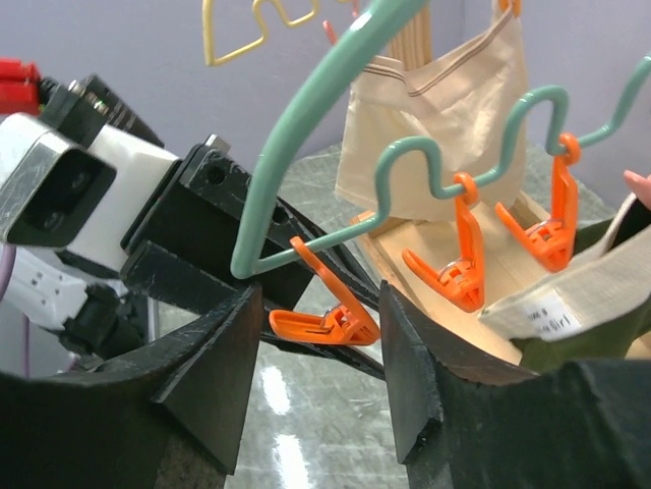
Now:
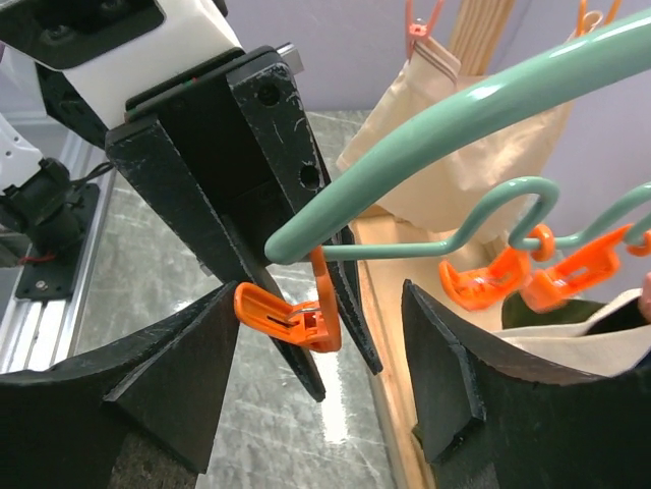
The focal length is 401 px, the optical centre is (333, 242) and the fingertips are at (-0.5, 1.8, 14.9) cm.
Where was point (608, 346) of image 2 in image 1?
[633, 254]
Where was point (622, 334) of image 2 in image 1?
[639, 238]
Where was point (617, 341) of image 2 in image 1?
[639, 246]
